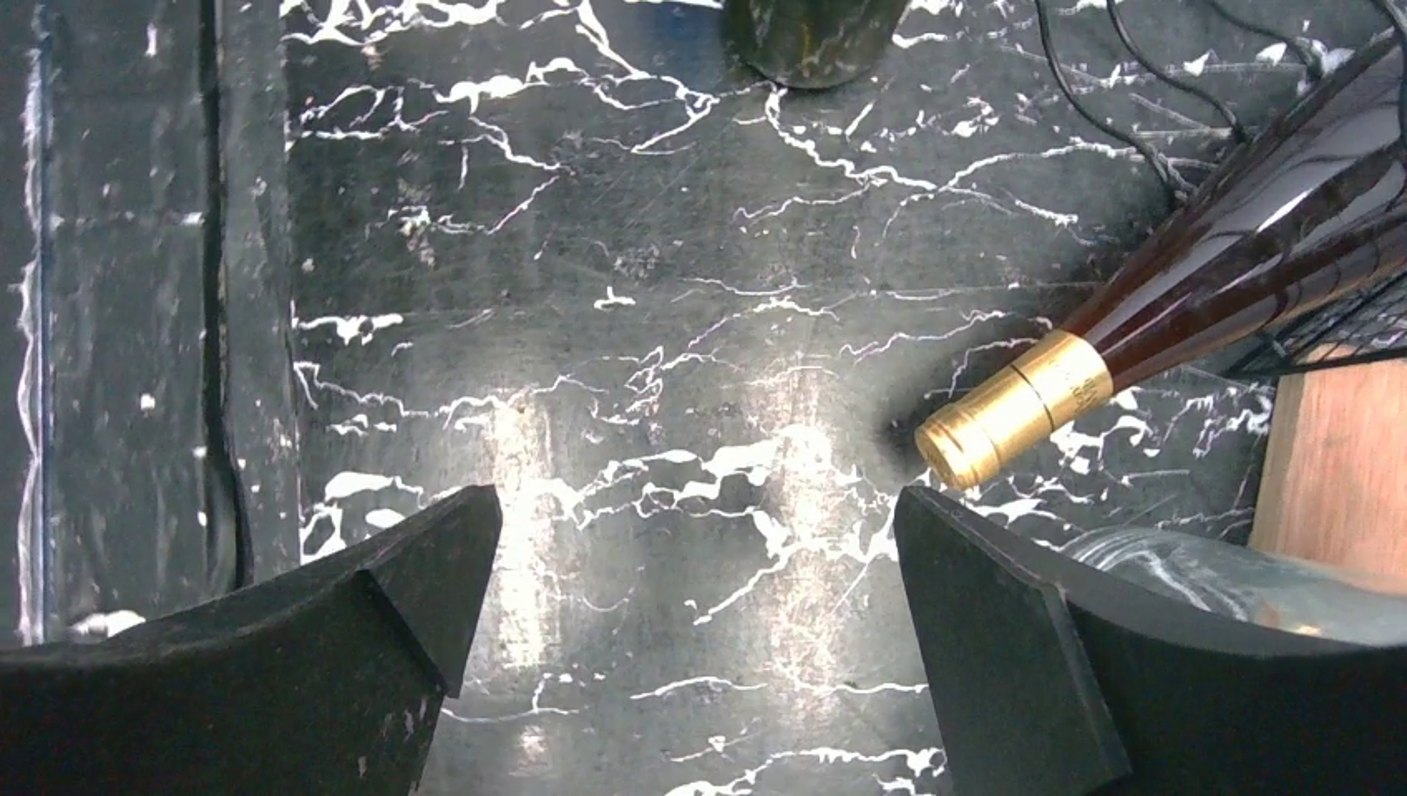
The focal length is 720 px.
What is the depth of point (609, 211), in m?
0.30
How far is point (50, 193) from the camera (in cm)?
29.4
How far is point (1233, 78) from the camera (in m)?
0.30
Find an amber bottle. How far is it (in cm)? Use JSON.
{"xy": [1286, 232], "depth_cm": 23.6}
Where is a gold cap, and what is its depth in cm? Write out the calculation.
Position in the image: (1052, 385)
Endpoints: (929, 465), (1097, 354)
Size in pixels = sqrt((1097 - 929)**2 + (465 - 354)**2) = 201 px
Real size ~ 6.7 cm
Distance = focal length * real size / size in pixels = 720 * 6.7 / 201 = 24.0 cm
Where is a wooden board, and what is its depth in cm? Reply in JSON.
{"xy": [1331, 506], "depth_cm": 28.3}
